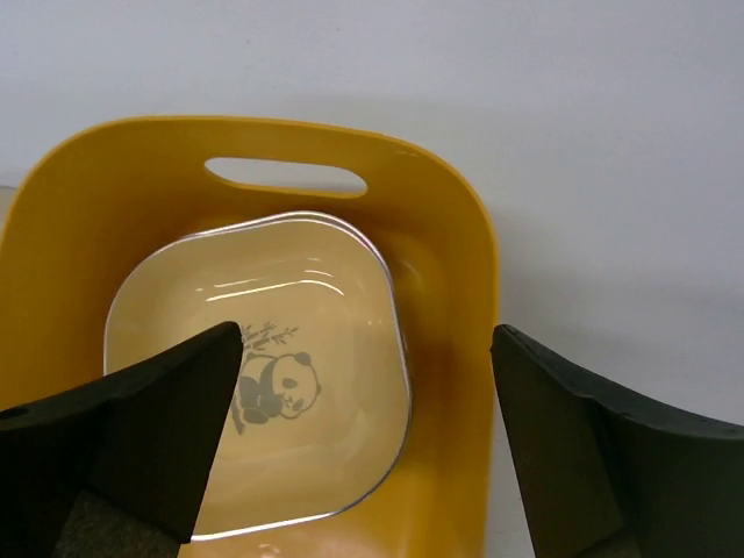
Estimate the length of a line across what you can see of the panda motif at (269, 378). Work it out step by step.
Actual span ≈ 3.4 cm
Edge pixels: (263, 354), (280, 415)
Span in pixels = √((280 − 263)² + (415 − 354)²) = 63 px
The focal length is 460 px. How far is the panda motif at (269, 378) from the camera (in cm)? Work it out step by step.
Distance = focal length × actual span / span in pixels = 460 × 3.4 / 63 = 24.8 cm
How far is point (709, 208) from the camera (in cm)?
28.6
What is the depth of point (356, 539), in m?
0.271
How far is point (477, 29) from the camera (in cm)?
31.1
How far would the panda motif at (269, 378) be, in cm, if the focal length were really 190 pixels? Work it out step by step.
Distance = focal length × actual span / span in pixels = 190 × 3.4 / 63 = 10.3 cm
